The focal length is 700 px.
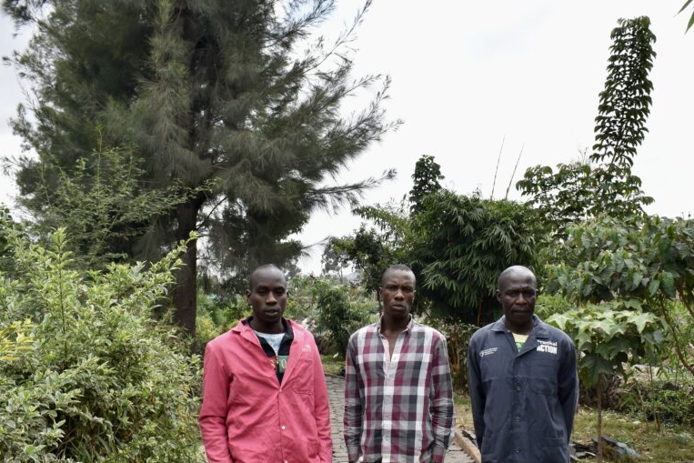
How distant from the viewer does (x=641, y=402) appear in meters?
7.67

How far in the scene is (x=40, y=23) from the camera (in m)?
13.7

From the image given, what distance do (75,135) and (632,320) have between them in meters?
10.4

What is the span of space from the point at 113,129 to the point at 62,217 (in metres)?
2.29

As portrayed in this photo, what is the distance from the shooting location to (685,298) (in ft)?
21.3

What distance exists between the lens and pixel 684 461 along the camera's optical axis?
21.2 feet

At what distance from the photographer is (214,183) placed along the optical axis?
11.7 metres

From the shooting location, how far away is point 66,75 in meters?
13.0

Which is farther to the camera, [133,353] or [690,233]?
[690,233]

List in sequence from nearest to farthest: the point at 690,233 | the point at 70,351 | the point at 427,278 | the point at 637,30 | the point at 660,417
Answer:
the point at 70,351, the point at 690,233, the point at 660,417, the point at 427,278, the point at 637,30

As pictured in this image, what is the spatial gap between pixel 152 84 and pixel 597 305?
8398 mm

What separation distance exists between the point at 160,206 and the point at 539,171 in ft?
24.7

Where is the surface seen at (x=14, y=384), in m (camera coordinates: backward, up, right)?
(-3.80, -0.82, -1.77)

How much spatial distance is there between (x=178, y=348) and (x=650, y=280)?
4256 millimetres

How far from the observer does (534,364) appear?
3.02 meters

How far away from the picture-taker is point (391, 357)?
3.11 metres

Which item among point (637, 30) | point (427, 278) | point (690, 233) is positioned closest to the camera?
point (690, 233)

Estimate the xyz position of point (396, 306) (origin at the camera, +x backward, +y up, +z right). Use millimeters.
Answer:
(-3069, -330, 218)

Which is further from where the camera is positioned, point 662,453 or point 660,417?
point 660,417

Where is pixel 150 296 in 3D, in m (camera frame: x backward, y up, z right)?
(-5.20, -0.48, -1.43)

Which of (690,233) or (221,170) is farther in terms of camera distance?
(221,170)

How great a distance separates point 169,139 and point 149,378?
24.7 ft

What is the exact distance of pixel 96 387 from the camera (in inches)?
156
